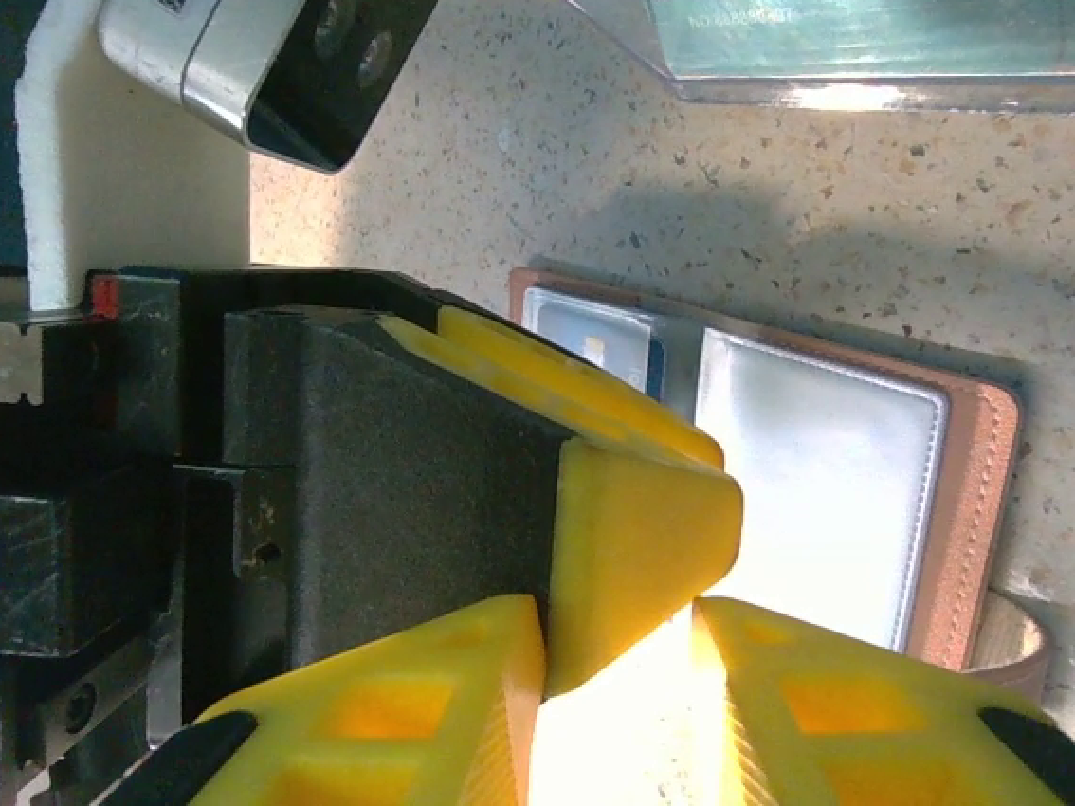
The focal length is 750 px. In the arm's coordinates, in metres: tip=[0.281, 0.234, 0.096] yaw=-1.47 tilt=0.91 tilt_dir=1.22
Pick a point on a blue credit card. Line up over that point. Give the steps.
Blue credit card: at (588, 336)
Where the gripper would land: (611, 634)
Gap right in the picture ≈ -0.093 m
Gap up in the picture ≈ 0.028 m
Picture right, in the arm's axes = (cos(yaw), sin(yaw)) = (cos(-1.47), sin(-1.47)) = (0.101, -0.995)
Picture up, in the arm's axes = (-sin(yaw), cos(yaw)) = (0.995, 0.101)
Move = gap right * picture right + gap up * picture up = -0.093 * (0.101, -0.995) + 0.028 * (0.995, 0.101) = (0.018, 0.095) m
Goal = tip + move = (0.281, 0.234) + (0.018, 0.095) = (0.299, 0.329) m
Distance to move = sqrt(0.018^2 + 0.095^2) = 0.097 m
Lined up before the move (within 0.02 m)? 0.097 >= 0.02, so no
